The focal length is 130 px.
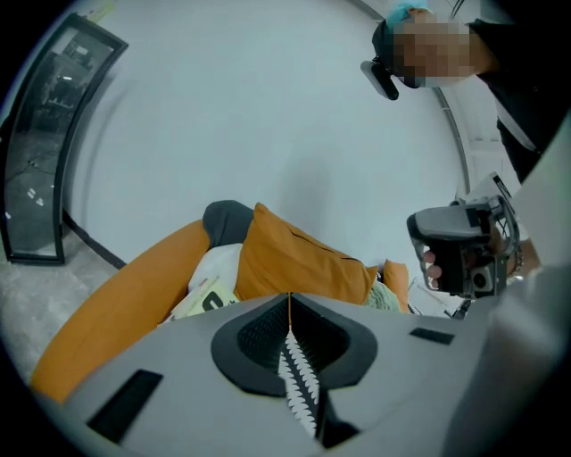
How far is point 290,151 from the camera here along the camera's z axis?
0.523 meters

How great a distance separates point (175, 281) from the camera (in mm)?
198

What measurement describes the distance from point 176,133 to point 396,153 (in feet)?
3.855

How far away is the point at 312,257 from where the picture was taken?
15.32 inches

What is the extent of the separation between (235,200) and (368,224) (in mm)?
716

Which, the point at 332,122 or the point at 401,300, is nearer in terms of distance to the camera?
the point at 332,122

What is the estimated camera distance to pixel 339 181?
0.611 m

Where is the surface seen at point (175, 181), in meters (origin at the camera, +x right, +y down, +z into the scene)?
(-0.454, -0.187, 0.433)

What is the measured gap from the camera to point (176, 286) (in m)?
0.197

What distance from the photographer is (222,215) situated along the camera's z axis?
1.419 feet

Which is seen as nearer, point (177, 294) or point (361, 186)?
point (177, 294)

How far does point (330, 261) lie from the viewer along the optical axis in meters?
0.406

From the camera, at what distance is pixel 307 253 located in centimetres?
38.8

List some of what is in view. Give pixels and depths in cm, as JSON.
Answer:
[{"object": "book", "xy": [207, 299], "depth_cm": 20.0}]

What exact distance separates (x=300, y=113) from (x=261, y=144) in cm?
22.9

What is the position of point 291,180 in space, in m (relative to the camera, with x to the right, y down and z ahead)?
(0.014, -0.202, 0.555)

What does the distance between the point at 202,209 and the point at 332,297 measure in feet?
1.884

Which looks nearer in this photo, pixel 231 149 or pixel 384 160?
pixel 231 149
